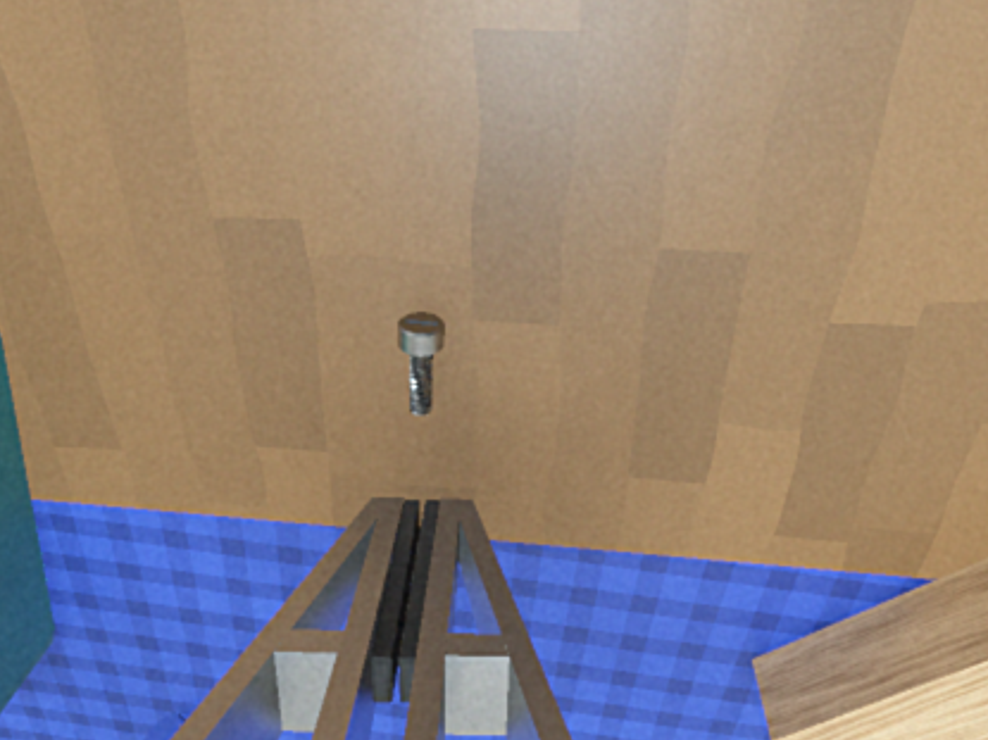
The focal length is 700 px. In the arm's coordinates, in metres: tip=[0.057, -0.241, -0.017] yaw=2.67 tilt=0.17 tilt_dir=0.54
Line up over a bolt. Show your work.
Bolt: pixel (420, 343)
Where the gripper would land: (482, 287)
Gap right in the picture ≈ -0.013 m
Gap up in the picture ≈ -0.010 m
Picture right, in the arm's axes = (cos(yaw), sin(yaw)) = (cos(2.67), sin(2.67)) = (-0.891, 0.454)
Picture up, in the arm's axes = (-sin(yaw), cos(yaw)) = (-0.454, -0.891)
Move = gap right × picture right + gap up × picture up = -0.013 × (-0.891, 0.454) + (-0.010) × (-0.454, -0.891) = (0.016, 0.003) m
New position = tip + move = (0.057, -0.241) + (0.016, 0.003) = (0.073, -0.238) m
Length of the move = √(0.016² + 0.003²) = 0.016 m
Lined up before the move (within 0.02 m)? 0.016 < 0.02, so yes
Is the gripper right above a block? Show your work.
Block: pixel (979, 667)
Where the gripper would land: (482, 287)
Gap right in the picture ≈ 0.131 m
Gap up in the picture ≈ -0.085 m
Picture right, in the arm's axes = (cos(yaw), sin(yaw)) = (cos(2.67), sin(2.67)) = (-0.891, 0.454)
Picture up, in the arm's axes = (-sin(yaw), cos(yaw)) = (-0.454, -0.891)
Move = gap right × picture right + gap up × picture up = 0.131 × (-0.891, 0.454) + (-0.085) × (-0.454, -0.891) = (-0.078, 0.135) m
New position = tip + move = (0.057, -0.241) + (-0.078, 0.135) = (-0.021, -0.106) m
Length of the move = √((-0.078)² + 0.135²) = 0.156 m
Lined up (within 0.02 m)? 0.156 ≥ 0.02, so no
